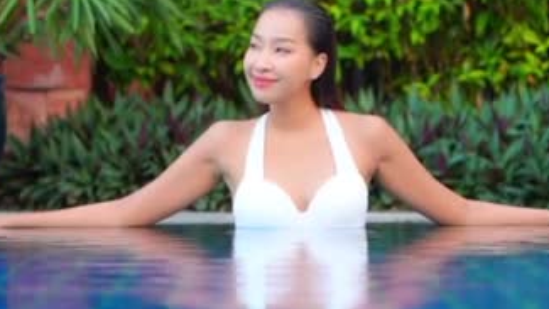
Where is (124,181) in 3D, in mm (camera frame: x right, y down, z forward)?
(-799, 143, 10353)

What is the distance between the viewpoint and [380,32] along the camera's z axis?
37.0 feet

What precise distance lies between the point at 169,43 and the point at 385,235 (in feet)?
15.1

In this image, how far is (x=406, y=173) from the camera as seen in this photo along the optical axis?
22.5 feet

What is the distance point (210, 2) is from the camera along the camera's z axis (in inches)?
443

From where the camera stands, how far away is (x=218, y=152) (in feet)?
22.2

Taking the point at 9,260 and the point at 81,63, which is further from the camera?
the point at 81,63

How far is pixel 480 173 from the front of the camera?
9865 millimetres

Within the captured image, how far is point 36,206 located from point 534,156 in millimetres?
2717

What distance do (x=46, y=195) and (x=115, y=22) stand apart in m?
1.00

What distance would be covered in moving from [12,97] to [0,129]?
0.74 m

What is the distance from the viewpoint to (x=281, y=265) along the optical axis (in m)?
5.23

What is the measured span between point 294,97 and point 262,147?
22 centimetres

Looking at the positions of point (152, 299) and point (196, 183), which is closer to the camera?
point (152, 299)

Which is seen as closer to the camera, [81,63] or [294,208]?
[294,208]

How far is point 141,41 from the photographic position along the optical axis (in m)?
11.4

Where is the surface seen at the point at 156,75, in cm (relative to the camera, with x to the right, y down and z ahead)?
(-70, -47, 1153)

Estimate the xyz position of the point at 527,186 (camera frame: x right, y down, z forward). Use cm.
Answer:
(130, 16, 986)

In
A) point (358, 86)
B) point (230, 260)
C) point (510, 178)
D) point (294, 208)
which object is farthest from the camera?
point (358, 86)

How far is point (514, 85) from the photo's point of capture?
11.2 metres

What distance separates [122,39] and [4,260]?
5736 millimetres

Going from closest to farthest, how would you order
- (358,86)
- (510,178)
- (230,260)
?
(230,260)
(510,178)
(358,86)

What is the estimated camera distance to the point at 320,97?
22.1 feet
